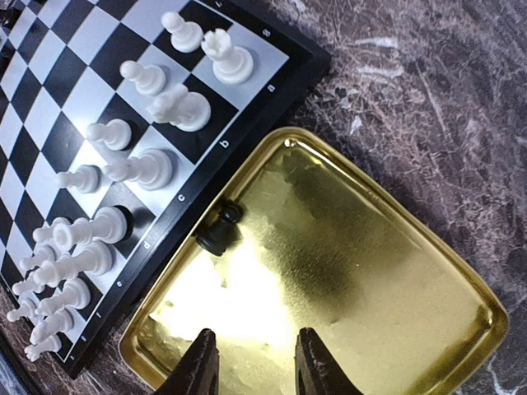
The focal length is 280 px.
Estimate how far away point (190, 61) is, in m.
0.121
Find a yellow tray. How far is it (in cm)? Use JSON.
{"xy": [330, 257], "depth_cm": 13.0}
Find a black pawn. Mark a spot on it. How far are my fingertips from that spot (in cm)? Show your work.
Where the fingertips would meet: pixel (256, 341), depth ≈ 9.4 cm
Black pawn: pixel (215, 239), depth ≈ 13.0 cm
Forward = object depth − fingertip depth = 13.0 − 9.4 = 3.6 cm
Right of the fingertips ≈ -1.9 cm
Down from the fingertips ≈ -3.3 cm
Total distance = √(forward² + right² + down²) = √(3.6² + (-1.9)² + (-3.3)²) = 5.2 cm
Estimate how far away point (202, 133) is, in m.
0.122
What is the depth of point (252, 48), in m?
0.115
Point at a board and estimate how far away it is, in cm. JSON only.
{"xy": [62, 85], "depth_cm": 13.7}
